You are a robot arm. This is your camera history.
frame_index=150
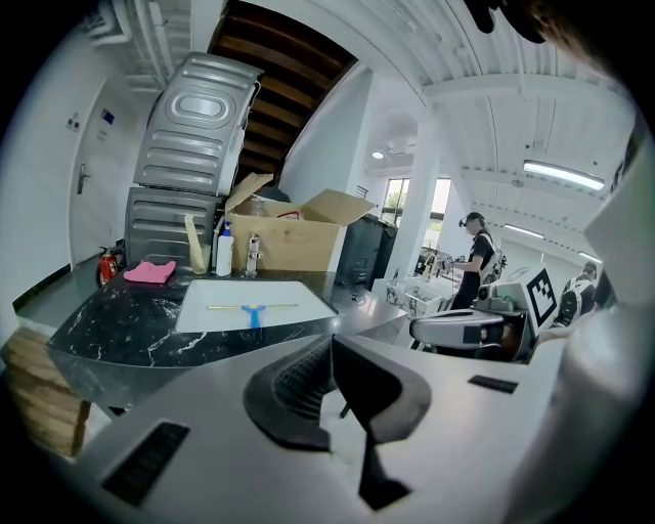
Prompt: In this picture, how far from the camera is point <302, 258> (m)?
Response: The camera is separated from point <302, 258> by 0.773 m.

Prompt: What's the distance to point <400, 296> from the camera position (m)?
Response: The distance between the lens and point <400, 296> is 1.015 m.

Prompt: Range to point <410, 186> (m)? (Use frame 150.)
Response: The range from the camera to point <410, 186> is 1.477 m.

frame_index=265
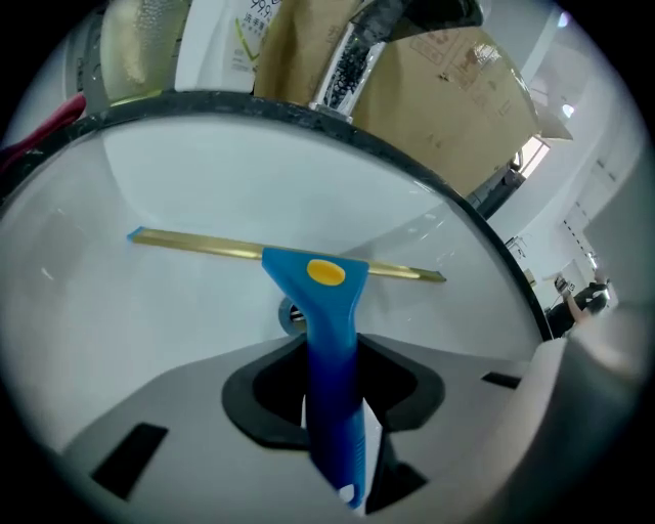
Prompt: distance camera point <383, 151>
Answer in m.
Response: The camera sees point <383, 151> at a depth of 0.115 m.

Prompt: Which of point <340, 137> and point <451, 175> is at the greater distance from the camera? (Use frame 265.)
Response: Of point <340, 137> and point <451, 175>, the more distant from the viewpoint is point <451, 175>.

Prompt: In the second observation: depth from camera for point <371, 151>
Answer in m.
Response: Point <371, 151> has a depth from the camera of 0.114 m.

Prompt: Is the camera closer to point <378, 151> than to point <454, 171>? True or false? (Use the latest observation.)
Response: True.

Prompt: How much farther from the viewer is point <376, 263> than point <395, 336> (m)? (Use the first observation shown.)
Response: Point <376, 263> sits deeper in the scene than point <395, 336>, by 1.160 m.

